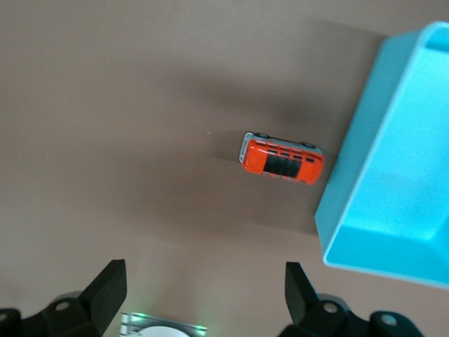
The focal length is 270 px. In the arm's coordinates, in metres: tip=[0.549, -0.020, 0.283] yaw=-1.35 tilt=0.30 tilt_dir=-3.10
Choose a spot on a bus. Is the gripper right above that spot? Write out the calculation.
Bus: at (283, 159)
Where the gripper would land: (226, 135)
Offset right in the picture ≈ 0.080 m
Offset up in the picture ≈ -0.018 m
Picture right, in the arm's axes = (cos(yaw), sin(yaw)) = (cos(-1.35), sin(-1.35)) = (0.219, -0.976)
Picture up, in the arm's axes = (-sin(yaw), cos(yaw)) = (0.976, 0.219)
Move = offset right × picture right + offset up × picture up = 0.080 × (0.219, -0.976) + (-0.018) × (0.976, 0.219) = (0.000, -0.082) m
Target = tip + move = (0.549, -0.020) + (0.000, -0.082) = (0.549, -0.102) m
Distance to move = √(0.000² + (-0.082)²) = 0.082 m
Lined up (within 0.02 m)? 0.082 ≥ 0.02, so no
